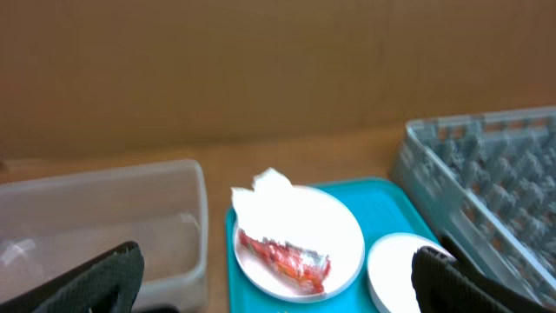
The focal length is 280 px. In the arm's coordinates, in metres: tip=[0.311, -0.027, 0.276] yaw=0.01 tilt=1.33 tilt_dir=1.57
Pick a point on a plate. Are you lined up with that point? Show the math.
Plate: at (333, 229)
Going straight down, the gripper lands: below the image
Gap right in the image ≈ 0.091 m
Gap up in the image ≈ 0.211 m
Image right, in the arm's axes = (cos(yaw), sin(yaw)) = (cos(0.01), sin(0.01)) = (1.000, 0.010)
Image up, in the arm's axes = (-sin(yaw), cos(yaw)) = (-0.010, 1.000)
Move = gap right × image right + gap up × image up = 0.091 × (1.000, 0.010) + 0.211 × (-0.010, 1.000) = (0.089, 0.212) m
New position = tip + move = (0.311, -0.027) + (0.089, 0.212) = (0.400, 0.185) m
Length of the move = √(0.089² + 0.212²) = 0.230 m
Lined up (within 0.02 m)? 0.230 ≥ 0.02, so no
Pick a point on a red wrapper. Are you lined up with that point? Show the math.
Red wrapper: at (301, 265)
Going straight down, the gripper lands: below the image
Gap right in the image ≈ 0.037 m
Gap up in the image ≈ 0.142 m
Image right, in the arm's axes = (cos(yaw), sin(yaw)) = (cos(0.01), sin(0.01)) = (1.000, 0.010)
Image up, in the arm's axes = (-sin(yaw), cos(yaw)) = (-0.010, 1.000)
Move = gap right × image right + gap up × image up = 0.037 × (1.000, 0.010) + 0.142 × (-0.010, 1.000) = (0.036, 0.142) m
New position = tip + move = (0.311, -0.027) + (0.036, 0.142) = (0.347, 0.115) m
Length of the move = √(0.036² + 0.142²) = 0.146 m
Lined up (within 0.02 m)? 0.146 ≥ 0.02, so no
